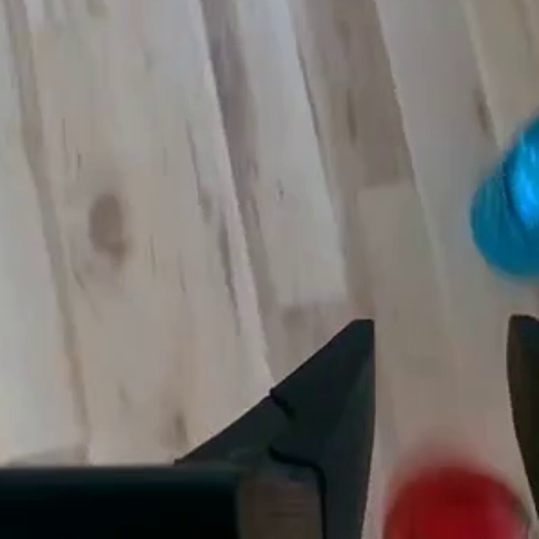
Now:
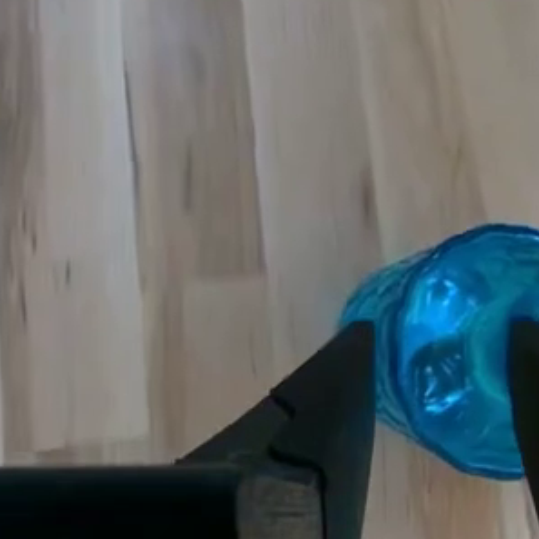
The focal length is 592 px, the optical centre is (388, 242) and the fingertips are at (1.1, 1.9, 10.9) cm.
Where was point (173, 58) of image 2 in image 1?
[327, 29]
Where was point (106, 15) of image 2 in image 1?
[280, 12]
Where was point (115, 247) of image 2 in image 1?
[308, 168]
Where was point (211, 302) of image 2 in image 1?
[378, 201]
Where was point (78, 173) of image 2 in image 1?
[277, 121]
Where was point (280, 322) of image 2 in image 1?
[429, 207]
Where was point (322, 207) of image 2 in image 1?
[448, 123]
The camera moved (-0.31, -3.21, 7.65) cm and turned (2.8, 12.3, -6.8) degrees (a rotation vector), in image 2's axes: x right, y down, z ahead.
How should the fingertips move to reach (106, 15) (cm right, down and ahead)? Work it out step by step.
Match in image 1: (280, 12)
Lens distortion: small
Without the rotation = (280, 12) rotated by (-2.8, -12.3, 6.8) degrees = (173, 13)
Parallax in x = 173 - 106 = 67 px
Pixels from centre = 173 - 388 = -215 px
Depth = (focal length · move right - pixels from centre · move ahead) / parallax = (592 · (-0.31) - (-215) · 7.65) / 67 = (-183.52 - (-1644.75)) / 67 = 1461.23 / 67 = 21.8 cm
Right of the camera = (x - centre x) · depth / focal length = (106 - 388) · 21.8 / 592 = -10.4 cm
Down from the camera = (y - centre y) · depth / focal length = (15 - 242) · 21.8 / 592 = -8.4 cm
From the fingertips = (right, down, depth) - fingertips = (-10.4, -8.4, 21.8) - (1.1, 1.9, 10.9) = (-11.5, -10.3, 10.9) cm
Would closing now pinch that exact spot? no
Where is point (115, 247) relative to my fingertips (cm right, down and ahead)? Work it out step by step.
Match in image 1: (308, 168)
Lens distortion: small
Without the rotation = (308, 168) rotated by (-2.8, -12.3, 6.8) degrees = (182, 177)
Parallax in y = 177 - 247 = -70 px
Pixels from centre = 177 - 242 = -65 px
Depth = (focal length · move down - pixels from centre · move ahead) / parallax = (592 · (-3.21) - (-65) · 7.65) / (-70) = (-1900.32 - (-497.25)) / (-70) = -1403.07 / (-70) = 20.0 cm
Right of the camera = (x - centre x) · depth / focal length = (115 - 388) · 20.0 / 592 = -9.2 cm
Down from the camera = (y - centre y) · depth / focal length = (247 - 242) · 20.0 / 592 = 0.2 cm
From the fingertips = (right, down, depth) - fingertips = (-9.2, 0.2, 20.0) - (1.1, 1.9, 10.9) = (-10.3, -1.7, 9.1) cm
Would closing now pinch that exact spot? no
